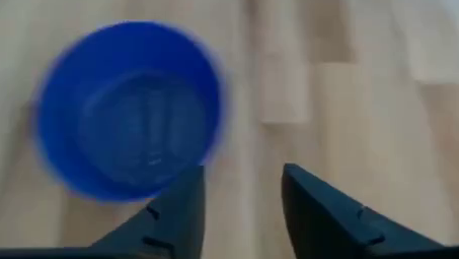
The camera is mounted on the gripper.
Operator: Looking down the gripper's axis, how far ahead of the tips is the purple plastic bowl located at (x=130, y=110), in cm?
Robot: 13.4
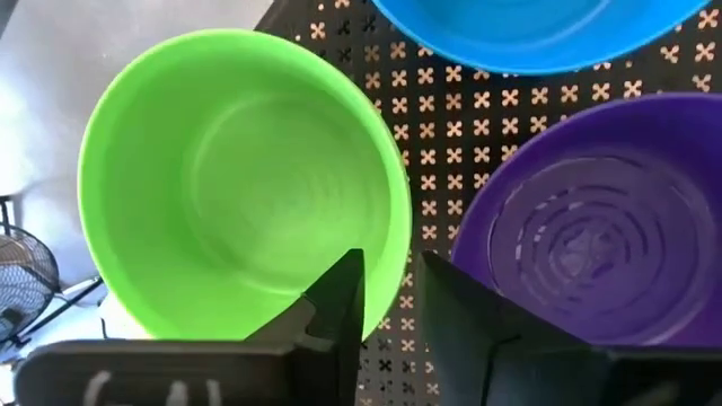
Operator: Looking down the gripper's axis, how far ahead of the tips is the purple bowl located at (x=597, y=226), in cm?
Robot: 5.0
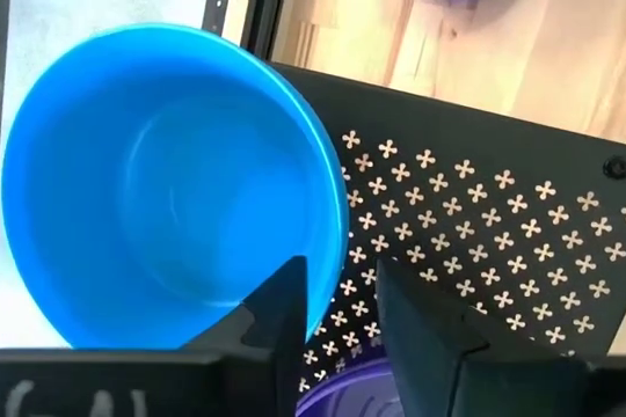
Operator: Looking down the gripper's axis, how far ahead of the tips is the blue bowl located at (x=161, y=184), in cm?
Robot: 6.1
